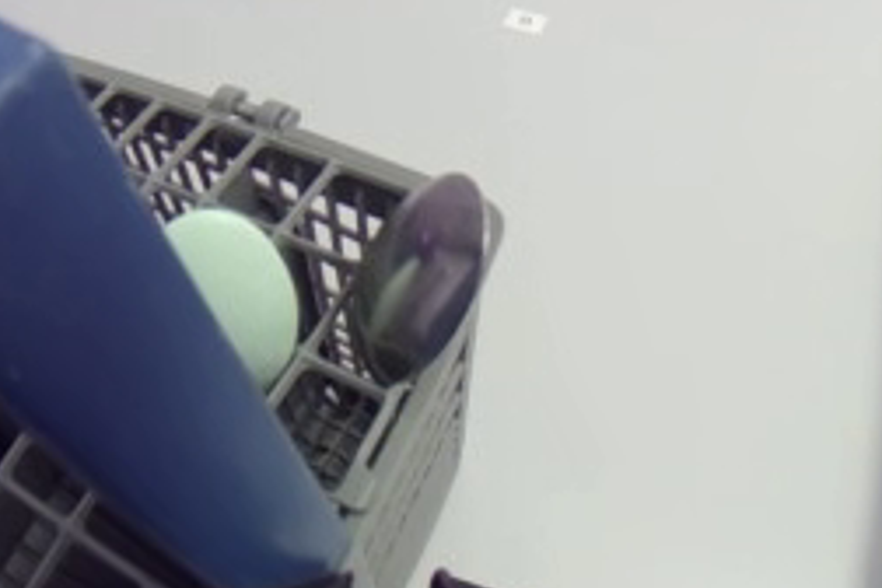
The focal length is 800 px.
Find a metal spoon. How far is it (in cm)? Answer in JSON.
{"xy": [432, 250], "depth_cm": 10.8}
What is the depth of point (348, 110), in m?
0.32
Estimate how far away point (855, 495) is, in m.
0.23
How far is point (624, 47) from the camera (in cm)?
33.0
